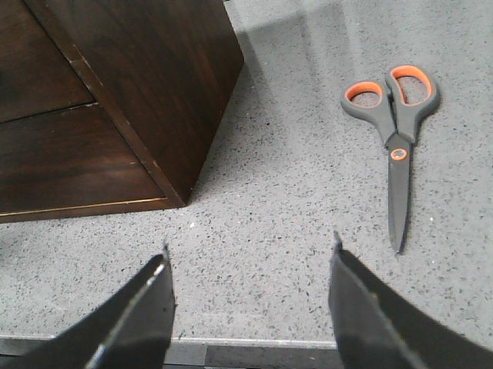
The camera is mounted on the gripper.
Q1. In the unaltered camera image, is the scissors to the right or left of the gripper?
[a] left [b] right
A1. [b]

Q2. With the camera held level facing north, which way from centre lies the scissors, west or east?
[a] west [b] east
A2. [b]

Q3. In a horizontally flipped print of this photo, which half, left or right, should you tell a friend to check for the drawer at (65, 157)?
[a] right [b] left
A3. [a]

